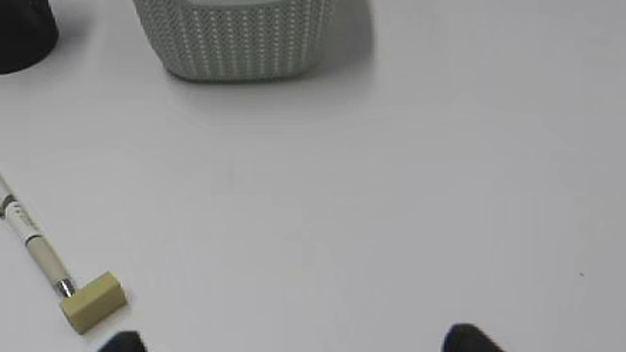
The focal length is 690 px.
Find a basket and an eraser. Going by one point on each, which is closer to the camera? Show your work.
Basket: at (233, 9), depth: about 43.9 cm
Eraser: at (92, 301), depth: about 37.0 cm
Comparison: 37.0 < 43.9
Closer to the camera: eraser
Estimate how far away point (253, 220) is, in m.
0.426
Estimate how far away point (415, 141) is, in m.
0.468
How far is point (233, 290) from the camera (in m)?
0.396
